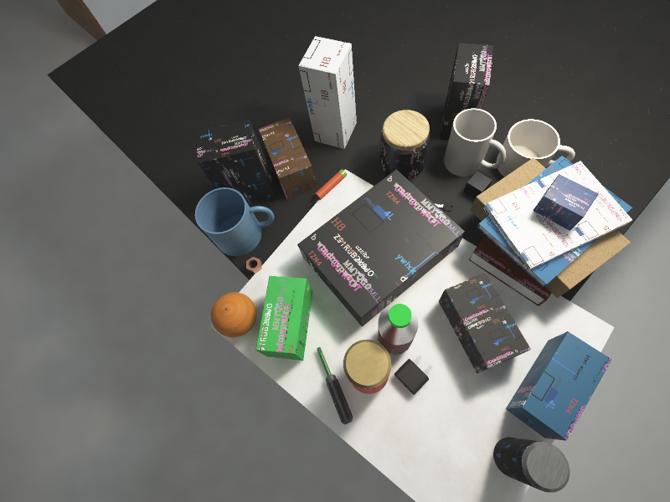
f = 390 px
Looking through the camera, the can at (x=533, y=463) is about 0.464 m away.
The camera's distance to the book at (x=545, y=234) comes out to 0.599 m.
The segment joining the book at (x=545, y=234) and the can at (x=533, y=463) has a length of 0.318 m.
